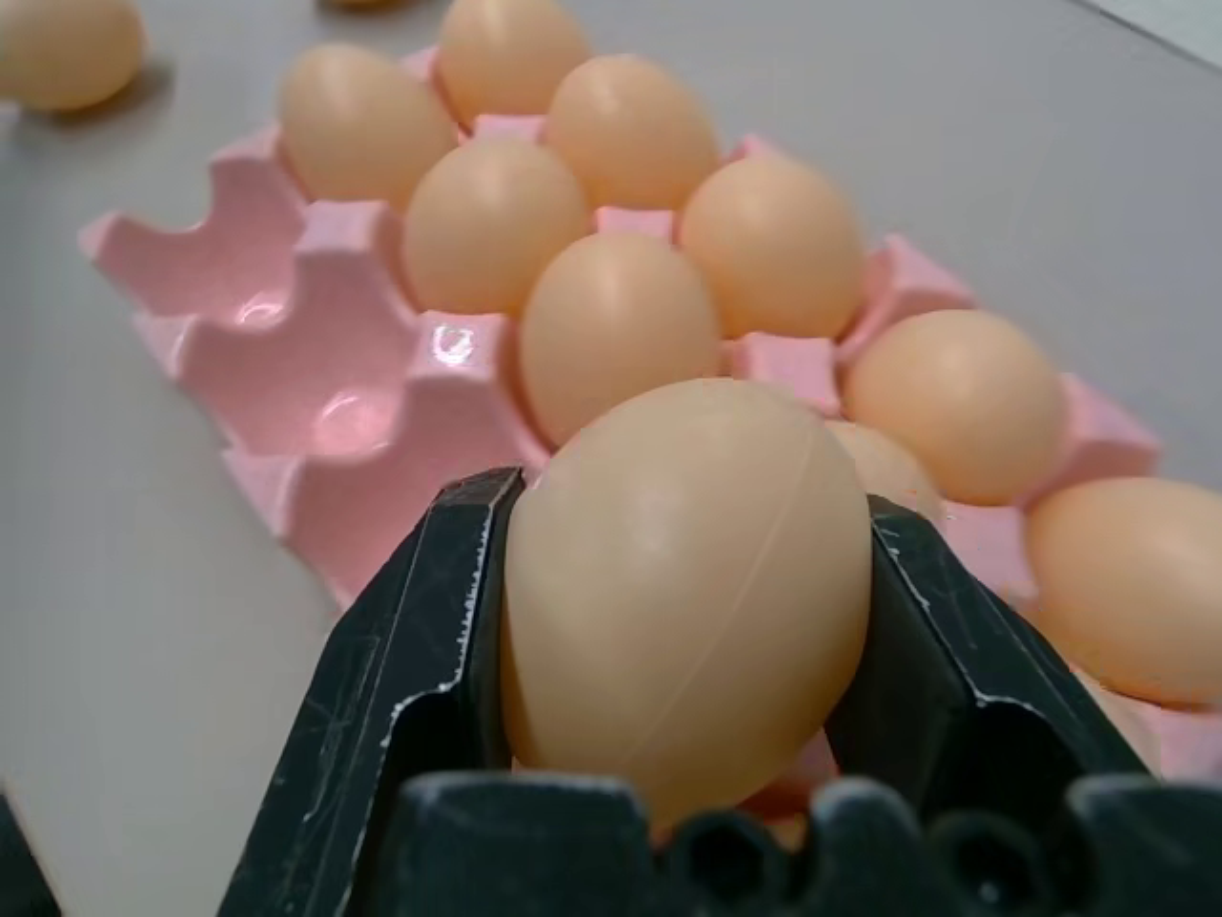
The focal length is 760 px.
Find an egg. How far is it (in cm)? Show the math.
Pixel: (690, 543)
Endpoints: (506, 602), (867, 602)
Size in pixels = 867 - 506 = 361 px
Actual size ~ 3.5 cm
Distance from the camera = focal length * actual size / size in pixels = 760 * 3.5 / 361 = 7.4 cm
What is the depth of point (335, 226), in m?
0.170
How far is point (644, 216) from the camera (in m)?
0.172
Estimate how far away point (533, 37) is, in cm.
19.5
